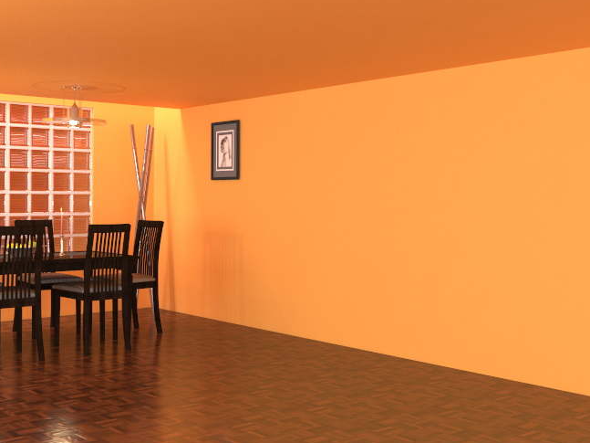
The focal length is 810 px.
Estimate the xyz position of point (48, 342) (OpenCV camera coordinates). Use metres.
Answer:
(-1.65, 0.80, 5.40)

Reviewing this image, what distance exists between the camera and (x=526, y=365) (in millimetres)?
4307

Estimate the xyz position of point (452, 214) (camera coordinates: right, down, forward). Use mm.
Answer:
(901, -43, 4647)

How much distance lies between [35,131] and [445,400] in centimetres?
407

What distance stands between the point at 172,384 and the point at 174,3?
2038 millimetres

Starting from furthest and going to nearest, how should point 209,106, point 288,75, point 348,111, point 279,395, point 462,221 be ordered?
point 209,106 > point 348,111 > point 288,75 > point 462,221 > point 279,395

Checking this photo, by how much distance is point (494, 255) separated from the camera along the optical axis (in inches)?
175

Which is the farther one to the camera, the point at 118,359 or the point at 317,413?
the point at 118,359

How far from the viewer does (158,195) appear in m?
7.07

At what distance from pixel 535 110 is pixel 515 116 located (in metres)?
0.12

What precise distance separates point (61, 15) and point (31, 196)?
3374 mm

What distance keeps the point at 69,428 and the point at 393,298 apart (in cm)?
227

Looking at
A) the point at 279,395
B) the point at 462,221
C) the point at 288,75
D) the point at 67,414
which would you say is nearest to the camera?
the point at 67,414

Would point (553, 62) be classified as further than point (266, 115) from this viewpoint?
No

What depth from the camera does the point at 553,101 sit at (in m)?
4.15

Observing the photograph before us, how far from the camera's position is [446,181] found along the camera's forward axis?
468 cm

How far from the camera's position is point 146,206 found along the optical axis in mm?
7082

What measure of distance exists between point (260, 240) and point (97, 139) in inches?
71.0

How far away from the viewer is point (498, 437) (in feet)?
10.9

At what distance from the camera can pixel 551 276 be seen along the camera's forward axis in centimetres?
419

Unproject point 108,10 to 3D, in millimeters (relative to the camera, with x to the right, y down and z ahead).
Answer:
(-746, -844, 3198)

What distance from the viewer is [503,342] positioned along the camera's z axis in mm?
4411

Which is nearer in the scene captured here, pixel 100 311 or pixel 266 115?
pixel 100 311
